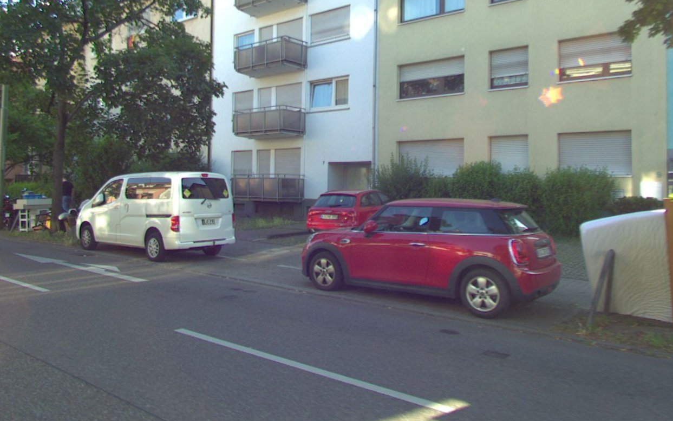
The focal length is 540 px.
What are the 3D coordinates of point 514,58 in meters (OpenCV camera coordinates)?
(5.67, -4.73, 17.54)

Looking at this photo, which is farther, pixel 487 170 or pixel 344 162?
pixel 344 162

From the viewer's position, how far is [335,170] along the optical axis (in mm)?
22321

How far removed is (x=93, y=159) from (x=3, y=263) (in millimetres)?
10383

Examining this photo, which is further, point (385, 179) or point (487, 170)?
point (385, 179)

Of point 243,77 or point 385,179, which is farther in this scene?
point 243,77

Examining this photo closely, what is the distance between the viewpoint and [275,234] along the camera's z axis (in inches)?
688

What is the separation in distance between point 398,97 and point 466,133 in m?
3.01

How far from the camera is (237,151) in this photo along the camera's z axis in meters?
25.0

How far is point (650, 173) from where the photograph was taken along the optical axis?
50.6 ft

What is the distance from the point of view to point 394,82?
19.9 meters

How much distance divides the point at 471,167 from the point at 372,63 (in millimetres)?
5951

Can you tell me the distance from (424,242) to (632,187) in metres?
10.8

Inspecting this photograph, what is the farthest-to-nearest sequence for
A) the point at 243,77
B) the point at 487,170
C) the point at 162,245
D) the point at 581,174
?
the point at 243,77, the point at 487,170, the point at 581,174, the point at 162,245

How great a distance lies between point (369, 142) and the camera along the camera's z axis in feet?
68.2

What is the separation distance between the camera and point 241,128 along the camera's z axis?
22.9m

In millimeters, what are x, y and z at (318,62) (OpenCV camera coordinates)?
(-757, -6000, 22126)

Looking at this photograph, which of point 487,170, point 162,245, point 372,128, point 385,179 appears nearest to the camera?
point 162,245

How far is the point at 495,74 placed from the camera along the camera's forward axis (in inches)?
705

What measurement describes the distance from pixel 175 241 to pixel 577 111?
12259mm

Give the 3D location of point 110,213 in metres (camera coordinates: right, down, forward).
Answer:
(-5.06, 0.07, 11.75)

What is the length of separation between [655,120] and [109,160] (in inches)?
686

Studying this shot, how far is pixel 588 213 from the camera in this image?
15.3 meters
